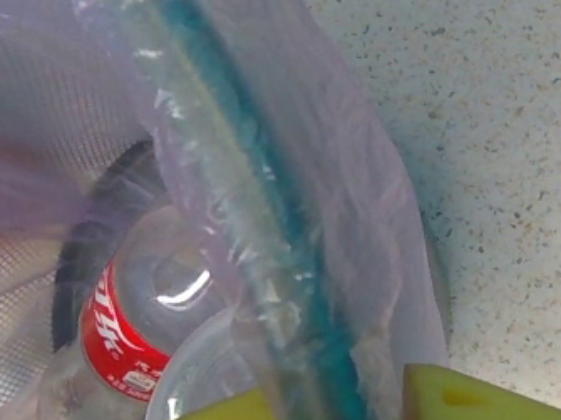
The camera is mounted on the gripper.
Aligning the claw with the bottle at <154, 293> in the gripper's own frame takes 2.9 in to the left and 2.7 in down.
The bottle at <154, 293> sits 5.8 in from the gripper's fingertips.
